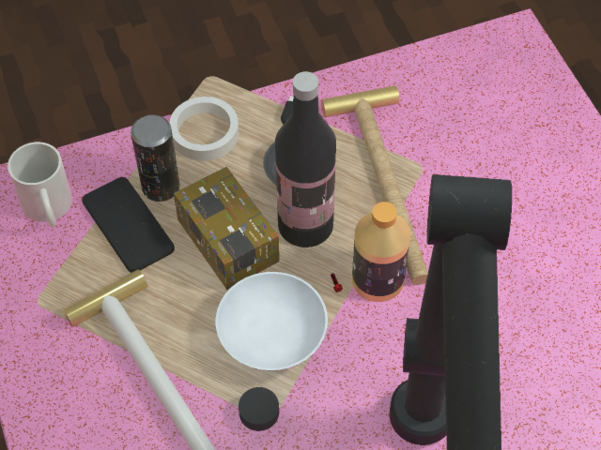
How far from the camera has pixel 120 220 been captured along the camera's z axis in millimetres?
1653

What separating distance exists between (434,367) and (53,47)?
6.146ft

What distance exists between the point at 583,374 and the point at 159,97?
1571 mm

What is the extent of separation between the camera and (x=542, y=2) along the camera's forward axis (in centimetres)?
301.8

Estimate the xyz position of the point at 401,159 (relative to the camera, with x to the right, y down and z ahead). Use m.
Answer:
(0.143, -0.092, 1.718)

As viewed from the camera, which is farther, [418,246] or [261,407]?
[418,246]

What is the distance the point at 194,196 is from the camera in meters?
1.606

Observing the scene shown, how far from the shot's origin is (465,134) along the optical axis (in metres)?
1.742

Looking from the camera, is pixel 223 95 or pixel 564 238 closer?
pixel 564 238

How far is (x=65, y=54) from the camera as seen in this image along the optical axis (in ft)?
9.612

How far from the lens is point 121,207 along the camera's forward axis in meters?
1.665

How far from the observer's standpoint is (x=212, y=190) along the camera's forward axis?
5.284 feet

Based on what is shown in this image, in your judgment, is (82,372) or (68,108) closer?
(82,372)

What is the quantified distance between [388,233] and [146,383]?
1.176ft

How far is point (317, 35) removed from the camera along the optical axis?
2.961 m

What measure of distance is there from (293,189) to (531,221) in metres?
0.352

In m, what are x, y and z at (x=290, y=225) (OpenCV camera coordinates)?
(-0.013, 0.001, 1.603)
